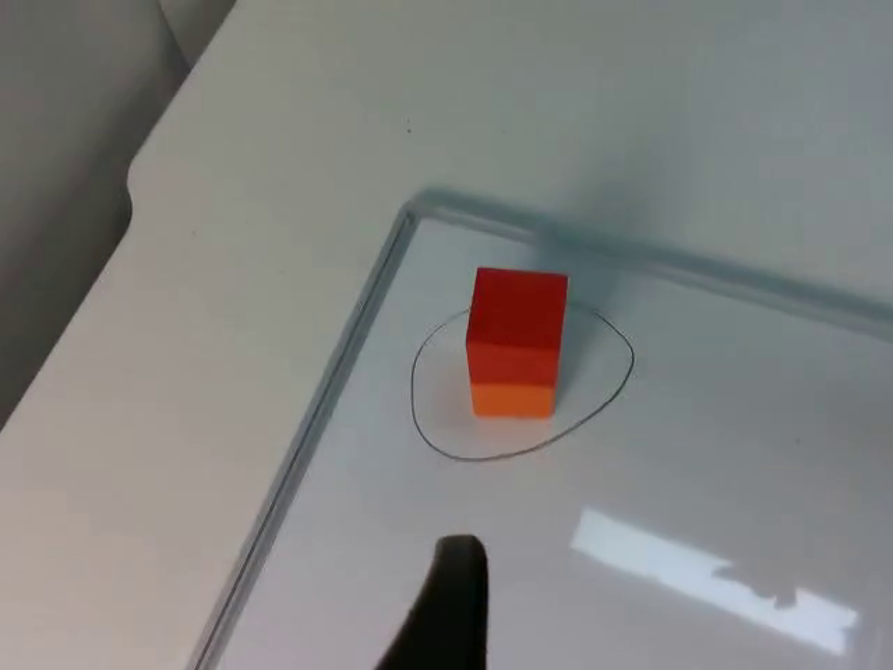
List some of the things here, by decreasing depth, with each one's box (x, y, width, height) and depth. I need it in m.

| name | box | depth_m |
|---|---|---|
| whiteboard | [218, 219, 675, 451] | 0.507 |
| red cube | [466, 268, 102, 149] | 0.452 |

